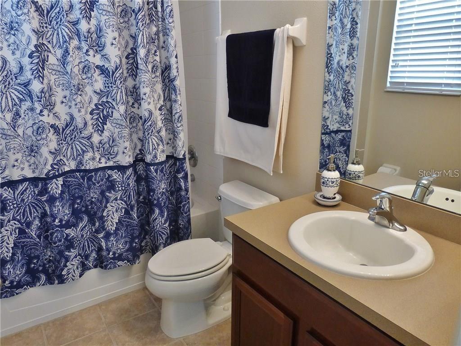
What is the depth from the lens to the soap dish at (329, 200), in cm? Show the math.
Opposite edges: (313, 198), (341, 199)
True size parallel to the image plane ≈ 12.6 cm
Size in the image = √((341 - 313)² + (199 - 198)²) = 28 px
Focal length ≈ 330 px
Distance from the camera = focal length × true size / size in the image = 330 × 12.6 / 28 = 148.5 cm
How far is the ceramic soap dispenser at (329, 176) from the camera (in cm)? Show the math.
Opposite edges: (333, 154), (327, 198)
True size parallel to the image plane ≈ 19.3 cm
Size in the image = √((333 - 327)² + (198 - 154)²) = 44 px
Distance from the camera = focal length × true size / size in the image = 330 × 19.3 / 44 = 144.8 cm
